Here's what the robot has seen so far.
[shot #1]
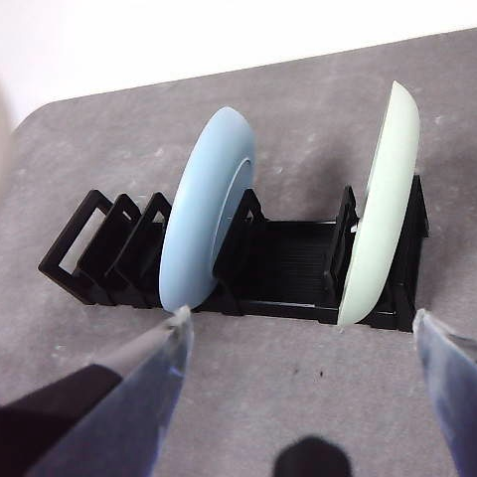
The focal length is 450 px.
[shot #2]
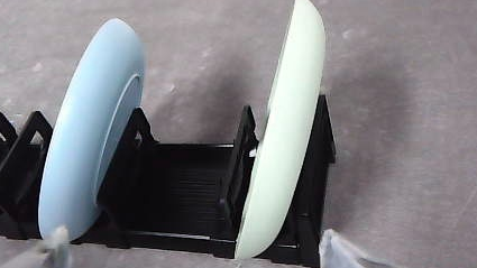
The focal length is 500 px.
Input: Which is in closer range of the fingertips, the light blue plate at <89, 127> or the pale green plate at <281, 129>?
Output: pale green plate
